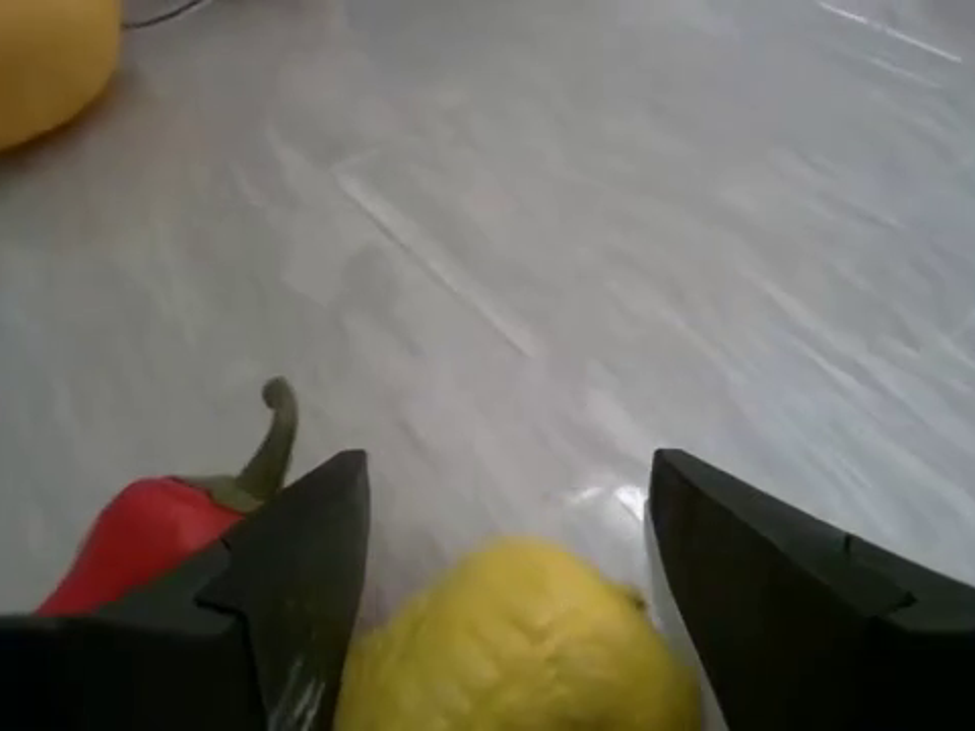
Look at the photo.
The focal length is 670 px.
the long yellow toy pepper @ (512, 640) distance (gripper tips): 0.027 m
